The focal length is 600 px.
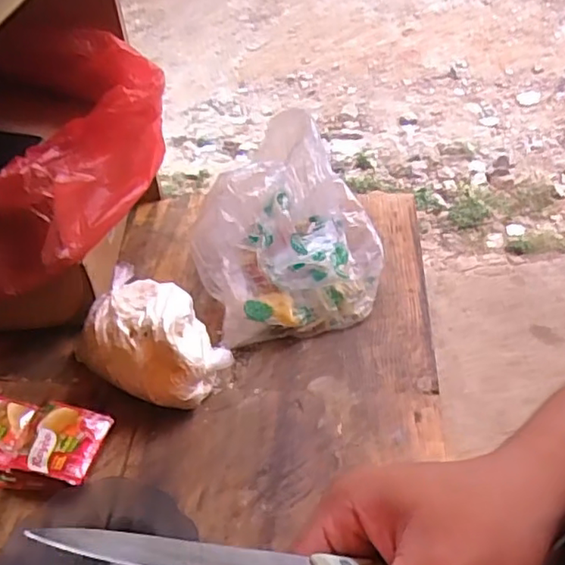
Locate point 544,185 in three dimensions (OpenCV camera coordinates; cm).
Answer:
(94.8, -35.0, 218.0)

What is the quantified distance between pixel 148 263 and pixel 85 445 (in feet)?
0.99

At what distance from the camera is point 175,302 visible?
0.66 metres

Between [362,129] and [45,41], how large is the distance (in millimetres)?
1942

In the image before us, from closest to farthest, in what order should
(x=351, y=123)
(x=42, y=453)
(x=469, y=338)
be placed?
(x=42, y=453)
(x=469, y=338)
(x=351, y=123)

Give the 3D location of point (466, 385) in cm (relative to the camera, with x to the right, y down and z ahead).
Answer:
(48.3, 27.1, 157.6)

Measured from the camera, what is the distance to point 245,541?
0.57m

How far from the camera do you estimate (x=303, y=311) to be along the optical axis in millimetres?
725

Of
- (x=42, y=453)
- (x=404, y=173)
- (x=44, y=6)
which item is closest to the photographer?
(x=42, y=453)

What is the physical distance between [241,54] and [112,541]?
2772mm

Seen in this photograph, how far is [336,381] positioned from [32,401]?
342 mm

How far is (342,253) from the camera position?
30.19 inches

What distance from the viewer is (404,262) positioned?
805 mm

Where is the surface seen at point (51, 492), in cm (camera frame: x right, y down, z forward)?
(-22.6, 20.6, 58.9)

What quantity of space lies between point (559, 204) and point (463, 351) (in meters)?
0.79

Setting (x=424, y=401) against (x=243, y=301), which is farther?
(x=243, y=301)

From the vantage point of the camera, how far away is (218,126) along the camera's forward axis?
2.51 m

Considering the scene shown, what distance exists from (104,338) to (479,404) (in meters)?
1.17

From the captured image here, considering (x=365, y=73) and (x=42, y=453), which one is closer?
(x=42, y=453)

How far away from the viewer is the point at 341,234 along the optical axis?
74.1cm

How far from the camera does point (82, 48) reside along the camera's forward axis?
2.332ft

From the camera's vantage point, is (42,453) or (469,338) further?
(469,338)

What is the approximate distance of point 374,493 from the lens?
262mm
